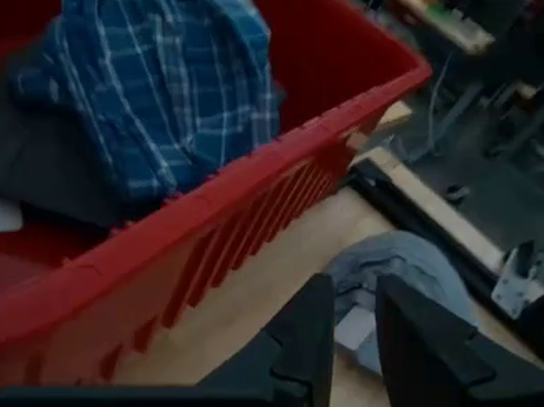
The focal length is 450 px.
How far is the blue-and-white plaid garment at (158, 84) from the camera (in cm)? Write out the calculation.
Physical span ≈ 21.3 cm
Edge pixels: (14, 84), (272, 84)
Apparent span = 272 - 14 = 258 px
Depth = focal length * physical span / apparent span = 450 * 21.3 / 258 = 37.2 cm
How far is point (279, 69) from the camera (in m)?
0.626
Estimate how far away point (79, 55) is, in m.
0.357
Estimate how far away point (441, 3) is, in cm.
281.5
